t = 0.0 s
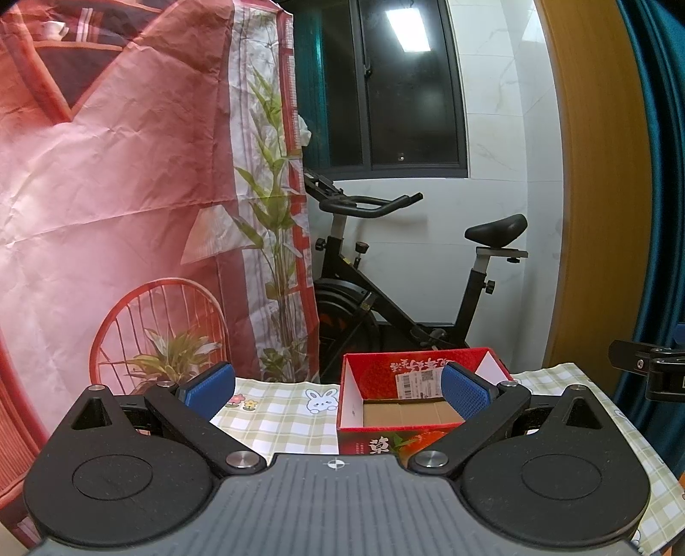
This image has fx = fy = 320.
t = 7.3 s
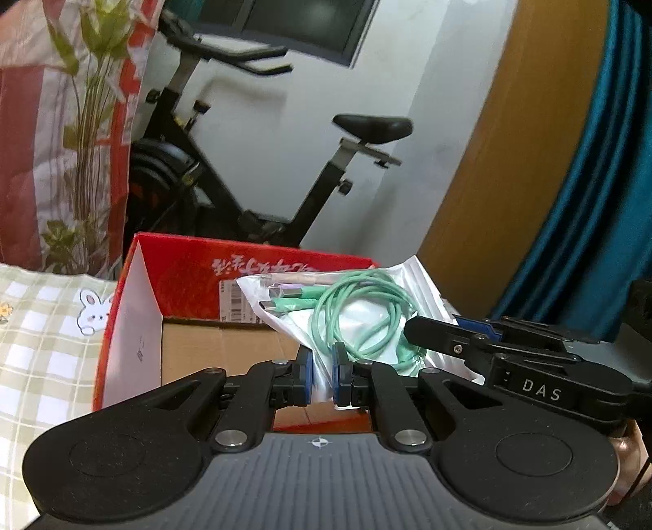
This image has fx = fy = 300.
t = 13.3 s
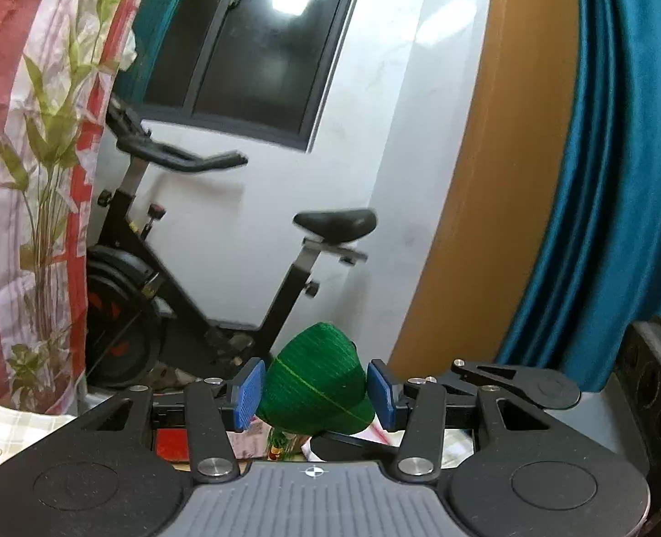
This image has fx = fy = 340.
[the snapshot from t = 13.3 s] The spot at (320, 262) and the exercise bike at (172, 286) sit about 587mm from each other.
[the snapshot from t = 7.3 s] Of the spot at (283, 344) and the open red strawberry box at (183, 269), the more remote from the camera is the spot at (283, 344).
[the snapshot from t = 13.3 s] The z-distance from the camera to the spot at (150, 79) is 1155mm.
